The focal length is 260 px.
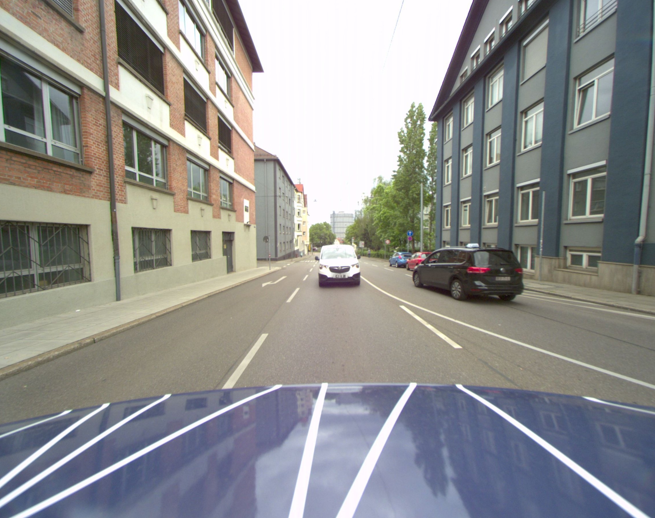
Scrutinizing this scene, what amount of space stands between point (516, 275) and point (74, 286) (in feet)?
37.6

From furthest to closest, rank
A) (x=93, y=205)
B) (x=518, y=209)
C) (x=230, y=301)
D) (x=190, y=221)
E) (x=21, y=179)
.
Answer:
(x=518, y=209) > (x=190, y=221) > (x=230, y=301) > (x=93, y=205) > (x=21, y=179)

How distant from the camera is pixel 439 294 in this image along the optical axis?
9597mm

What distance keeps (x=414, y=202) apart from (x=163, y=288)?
3150 centimetres

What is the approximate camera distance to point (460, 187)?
2026 centimetres

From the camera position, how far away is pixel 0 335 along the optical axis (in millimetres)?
5182

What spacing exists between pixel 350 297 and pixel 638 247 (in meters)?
9.54

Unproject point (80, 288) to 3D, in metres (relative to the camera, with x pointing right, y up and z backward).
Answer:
(-6.63, -0.79, -7.00)

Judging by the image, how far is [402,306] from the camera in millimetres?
7507

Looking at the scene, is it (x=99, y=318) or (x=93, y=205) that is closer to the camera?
(x=99, y=318)

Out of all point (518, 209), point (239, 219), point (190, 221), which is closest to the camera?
point (190, 221)

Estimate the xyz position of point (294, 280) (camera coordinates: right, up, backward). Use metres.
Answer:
(-1.92, -1.22, -15.33)

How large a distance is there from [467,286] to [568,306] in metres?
3.66

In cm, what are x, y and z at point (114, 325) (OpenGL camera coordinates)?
(-498, -154, -611)

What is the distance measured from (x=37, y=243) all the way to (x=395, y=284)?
11.8 m

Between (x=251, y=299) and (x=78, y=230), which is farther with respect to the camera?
(x=251, y=299)

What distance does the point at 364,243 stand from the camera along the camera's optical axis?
235ft

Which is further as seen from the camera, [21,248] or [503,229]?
[503,229]

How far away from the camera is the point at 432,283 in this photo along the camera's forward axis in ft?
30.7

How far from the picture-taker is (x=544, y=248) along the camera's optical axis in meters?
12.4

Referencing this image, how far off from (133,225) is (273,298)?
17.4ft

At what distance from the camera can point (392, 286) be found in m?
11.8

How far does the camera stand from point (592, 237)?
34.1 feet
